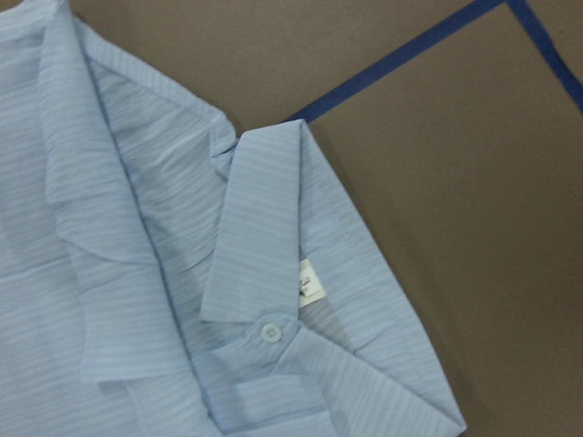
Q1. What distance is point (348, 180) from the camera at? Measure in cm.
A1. ~25.4 centimeters

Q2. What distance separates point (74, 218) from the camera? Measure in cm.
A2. ~26.3 centimeters

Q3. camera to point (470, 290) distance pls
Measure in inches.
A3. ~9.6 inches

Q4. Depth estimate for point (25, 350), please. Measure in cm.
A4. ~27.2 centimeters

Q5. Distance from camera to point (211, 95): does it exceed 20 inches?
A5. No

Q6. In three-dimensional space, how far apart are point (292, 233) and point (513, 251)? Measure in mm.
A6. ~128 millimeters

